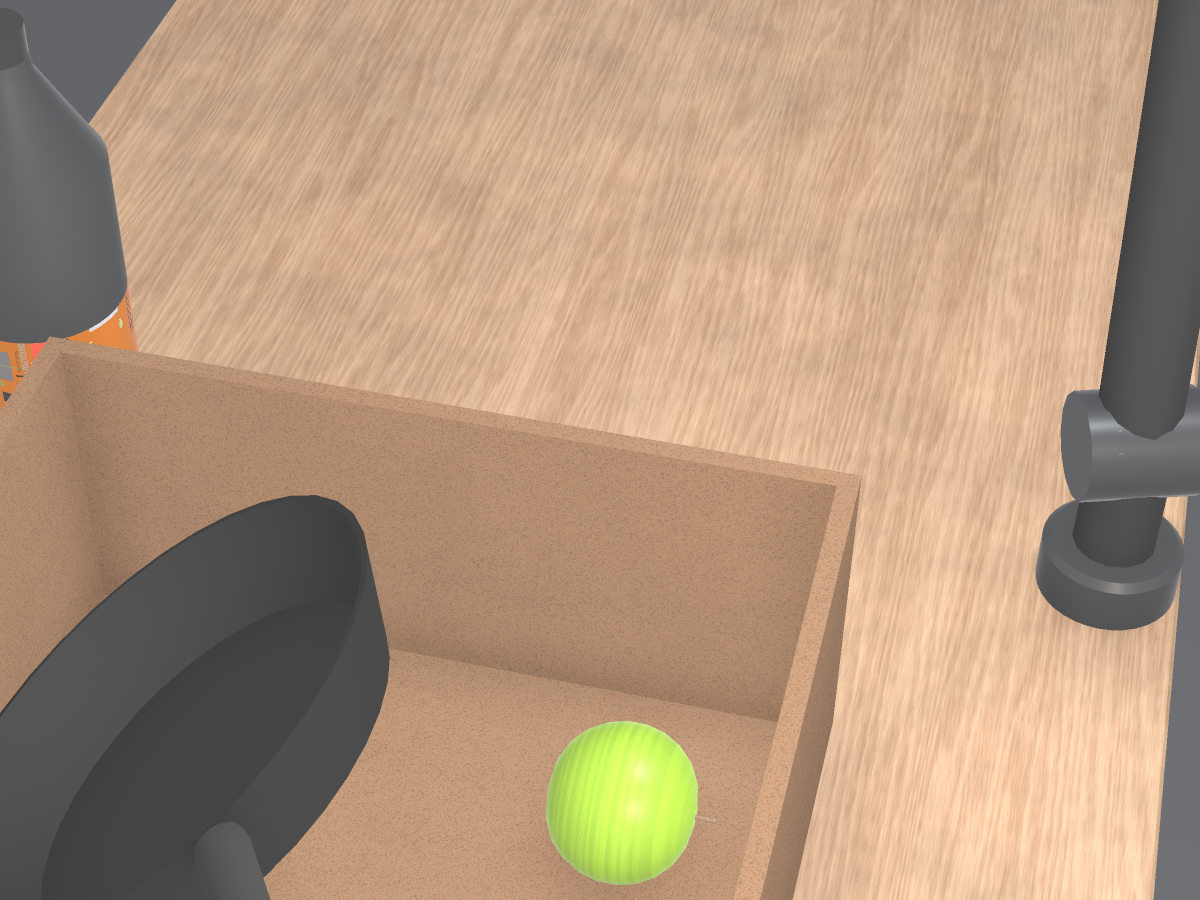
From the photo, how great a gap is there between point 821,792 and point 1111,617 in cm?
19.2

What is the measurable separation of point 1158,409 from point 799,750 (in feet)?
0.990

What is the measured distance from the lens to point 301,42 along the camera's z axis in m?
1.664

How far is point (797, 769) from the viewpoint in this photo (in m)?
0.994

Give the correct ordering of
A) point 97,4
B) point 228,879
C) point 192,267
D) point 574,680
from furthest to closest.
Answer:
1. point 97,4
2. point 192,267
3. point 574,680
4. point 228,879

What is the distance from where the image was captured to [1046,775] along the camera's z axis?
1.176m

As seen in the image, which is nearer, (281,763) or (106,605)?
(281,763)

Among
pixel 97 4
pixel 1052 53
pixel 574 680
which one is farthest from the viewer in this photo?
pixel 97 4

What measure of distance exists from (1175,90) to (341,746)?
47.7 centimetres

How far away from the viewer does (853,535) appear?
1.103 meters

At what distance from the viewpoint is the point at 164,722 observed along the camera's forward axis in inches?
41.95

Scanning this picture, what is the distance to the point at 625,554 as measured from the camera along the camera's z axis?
45.02 inches

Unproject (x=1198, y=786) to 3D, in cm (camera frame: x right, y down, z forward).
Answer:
(53.4, 30.0, 211.4)

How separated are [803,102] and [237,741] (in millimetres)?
764

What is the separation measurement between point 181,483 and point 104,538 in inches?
2.74

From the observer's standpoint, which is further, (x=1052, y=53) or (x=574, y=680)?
(x=1052, y=53)

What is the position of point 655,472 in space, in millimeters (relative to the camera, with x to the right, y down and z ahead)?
(26, 10, 1103)

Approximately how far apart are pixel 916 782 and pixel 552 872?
0.189 meters

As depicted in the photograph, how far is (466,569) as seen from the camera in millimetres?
1177

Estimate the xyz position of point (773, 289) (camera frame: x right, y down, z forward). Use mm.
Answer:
(107, -99, 1463)

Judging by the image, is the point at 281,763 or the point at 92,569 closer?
the point at 281,763

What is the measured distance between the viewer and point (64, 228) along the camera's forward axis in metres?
1.138

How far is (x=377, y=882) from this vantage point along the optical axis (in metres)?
1.119
